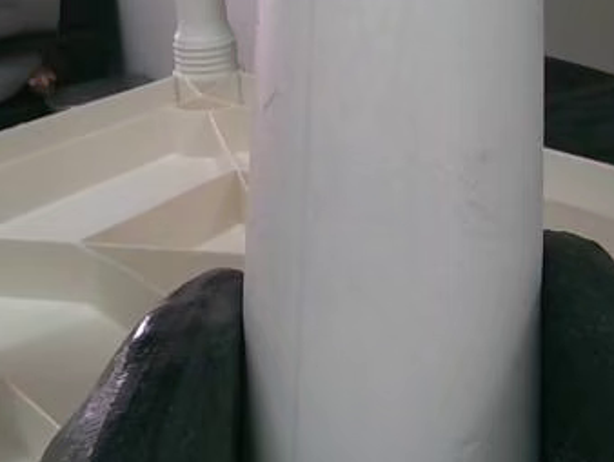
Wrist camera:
### Does the gap between the lens and the point at column 289, row 168 exceed 19 cm? (Y/N)
N

### Depth of the point at column 429, row 346 from the viewer?
around 7.2 cm

### depth of the point at column 447, row 350
around 7.2 cm

### Find the distance between the point at column 504, row 48 and the camera.
around 7.5 cm

### Range to the point at column 106, row 408?
around 6.8 cm

### Distance of the point at column 358, row 457 relative to the point at column 402, row 322?
around 1.4 cm

### How far is the point at column 358, row 457 from where the picture was taken?
around 7.2 cm

